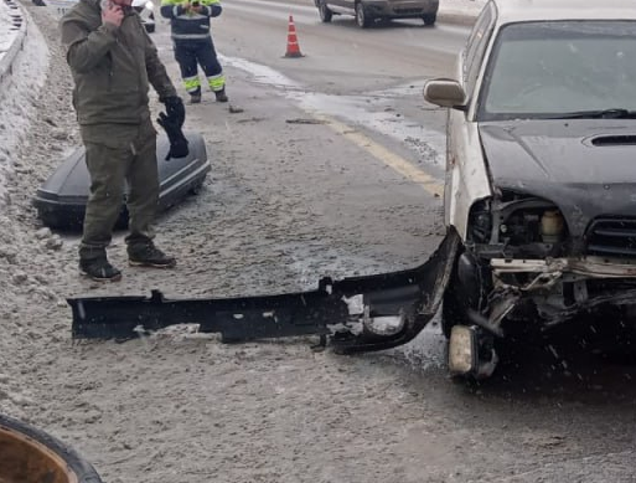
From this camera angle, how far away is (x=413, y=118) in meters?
11.7

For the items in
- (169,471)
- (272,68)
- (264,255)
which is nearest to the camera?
(169,471)

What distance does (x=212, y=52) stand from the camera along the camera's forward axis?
13.1 metres

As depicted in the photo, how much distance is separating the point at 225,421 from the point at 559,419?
4.30 feet

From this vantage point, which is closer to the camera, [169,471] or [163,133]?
[169,471]

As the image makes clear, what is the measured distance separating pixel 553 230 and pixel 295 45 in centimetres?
1566

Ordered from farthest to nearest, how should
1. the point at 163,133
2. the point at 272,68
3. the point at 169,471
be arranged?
the point at 272,68, the point at 163,133, the point at 169,471

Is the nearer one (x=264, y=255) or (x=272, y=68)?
(x=264, y=255)

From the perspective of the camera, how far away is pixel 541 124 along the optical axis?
5.03m

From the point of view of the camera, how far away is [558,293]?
4266mm

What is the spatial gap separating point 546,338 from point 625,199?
3.38 feet

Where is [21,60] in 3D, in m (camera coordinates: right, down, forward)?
(-3.89, -2.44, 15.05)

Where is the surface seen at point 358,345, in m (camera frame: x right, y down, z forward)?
(0.19, 0.47, 4.95)

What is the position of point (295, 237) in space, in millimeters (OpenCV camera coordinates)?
(-132, -30, 7057)

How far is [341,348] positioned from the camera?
4994 millimetres

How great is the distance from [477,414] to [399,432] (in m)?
0.34

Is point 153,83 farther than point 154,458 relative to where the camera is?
Yes

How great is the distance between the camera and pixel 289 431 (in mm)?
4285

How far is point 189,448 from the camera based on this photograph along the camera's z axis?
4204 millimetres

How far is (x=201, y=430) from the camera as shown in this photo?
435cm

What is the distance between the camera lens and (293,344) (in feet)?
17.0

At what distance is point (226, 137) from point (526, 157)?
22.2 ft

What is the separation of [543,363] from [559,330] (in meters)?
0.35
